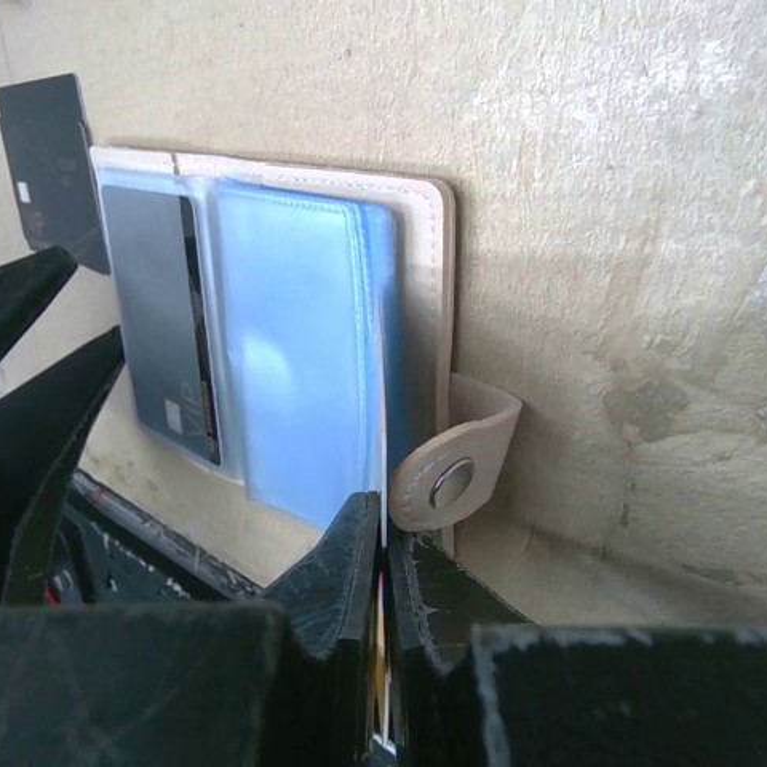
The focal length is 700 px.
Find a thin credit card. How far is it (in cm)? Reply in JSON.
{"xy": [147, 216], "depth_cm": 21.1}
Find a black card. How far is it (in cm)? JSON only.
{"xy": [43, 128], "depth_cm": 26.5}
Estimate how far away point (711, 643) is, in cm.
3.3
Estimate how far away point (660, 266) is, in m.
0.11
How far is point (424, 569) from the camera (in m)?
0.10
